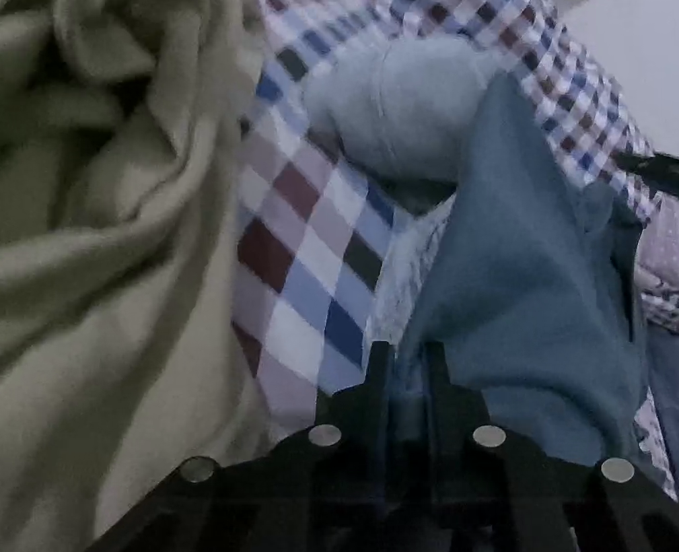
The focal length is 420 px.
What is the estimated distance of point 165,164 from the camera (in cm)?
10.6

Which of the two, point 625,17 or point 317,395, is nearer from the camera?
point 317,395

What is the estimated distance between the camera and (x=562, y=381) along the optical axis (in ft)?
0.396

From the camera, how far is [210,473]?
0.070 meters

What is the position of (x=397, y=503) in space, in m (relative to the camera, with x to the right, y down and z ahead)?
(0.012, 0.056, 0.090)

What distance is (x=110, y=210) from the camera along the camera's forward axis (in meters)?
0.097

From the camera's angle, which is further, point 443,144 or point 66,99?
point 443,144

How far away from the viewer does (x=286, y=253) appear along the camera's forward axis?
6.76 inches

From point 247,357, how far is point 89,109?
0.090 meters

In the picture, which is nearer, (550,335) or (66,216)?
(66,216)

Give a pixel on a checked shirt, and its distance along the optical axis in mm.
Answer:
(311, 239), 188 mm

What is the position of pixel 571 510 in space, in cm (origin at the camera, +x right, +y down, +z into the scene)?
(4.0, 4.4, 5.8)

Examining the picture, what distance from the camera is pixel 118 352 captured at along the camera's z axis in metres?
0.085

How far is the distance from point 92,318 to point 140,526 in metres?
0.047

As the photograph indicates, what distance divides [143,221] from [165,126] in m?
0.032

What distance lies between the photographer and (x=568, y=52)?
1.640 ft

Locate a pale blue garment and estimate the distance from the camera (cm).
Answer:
(407, 112), 20.7 cm

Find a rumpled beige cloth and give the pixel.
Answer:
(29, 159)

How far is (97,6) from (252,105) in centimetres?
13.3

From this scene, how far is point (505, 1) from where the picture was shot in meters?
0.432
